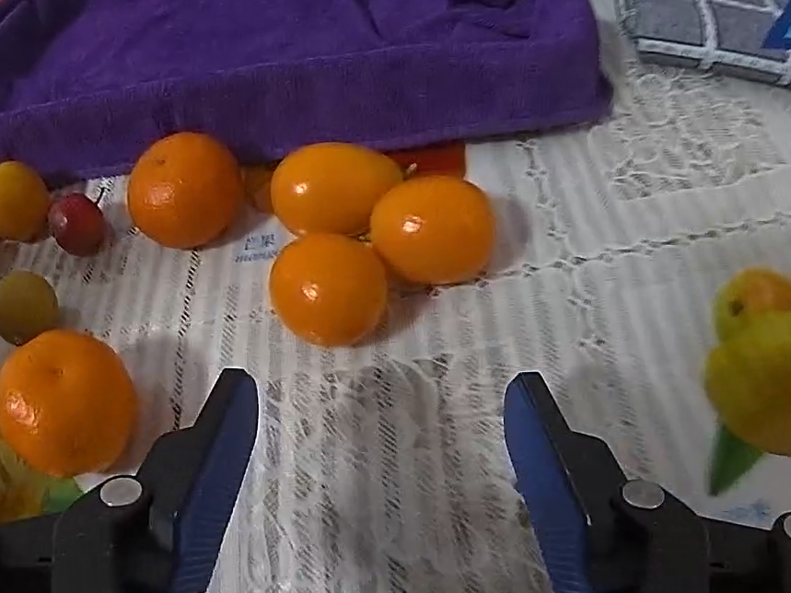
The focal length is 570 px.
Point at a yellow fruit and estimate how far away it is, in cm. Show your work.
Position in the image: (323, 188)
Endpoints: (270, 187), (386, 191)
Span in the image = √((386 - 270)² + (191 - 187)²) = 116 px
True span ≈ 3.7 cm
Depth = focal length · true span / span in the image = 570 · 3.7 / 116 = 18.2 cm
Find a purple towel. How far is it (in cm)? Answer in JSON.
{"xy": [385, 17], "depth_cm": 25.8}
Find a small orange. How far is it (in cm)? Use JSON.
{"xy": [63, 391], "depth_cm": 12.8}
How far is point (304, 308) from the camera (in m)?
0.15
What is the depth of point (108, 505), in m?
0.07
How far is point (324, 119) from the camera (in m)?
0.20
